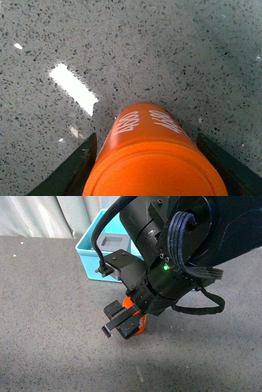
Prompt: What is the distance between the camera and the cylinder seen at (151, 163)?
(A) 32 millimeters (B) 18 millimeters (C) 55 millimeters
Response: C

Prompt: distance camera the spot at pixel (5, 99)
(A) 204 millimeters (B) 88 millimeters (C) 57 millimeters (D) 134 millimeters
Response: D

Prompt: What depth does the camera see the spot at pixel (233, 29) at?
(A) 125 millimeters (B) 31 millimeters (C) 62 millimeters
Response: A

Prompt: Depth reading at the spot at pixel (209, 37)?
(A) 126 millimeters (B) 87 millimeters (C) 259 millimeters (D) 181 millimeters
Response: A

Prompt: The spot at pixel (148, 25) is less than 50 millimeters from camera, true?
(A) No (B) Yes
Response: A

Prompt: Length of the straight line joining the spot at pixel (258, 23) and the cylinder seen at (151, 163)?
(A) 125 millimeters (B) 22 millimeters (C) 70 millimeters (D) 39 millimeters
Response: A

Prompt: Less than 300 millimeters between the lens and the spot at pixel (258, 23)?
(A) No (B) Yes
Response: B

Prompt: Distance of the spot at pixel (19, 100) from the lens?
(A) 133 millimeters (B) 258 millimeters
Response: A

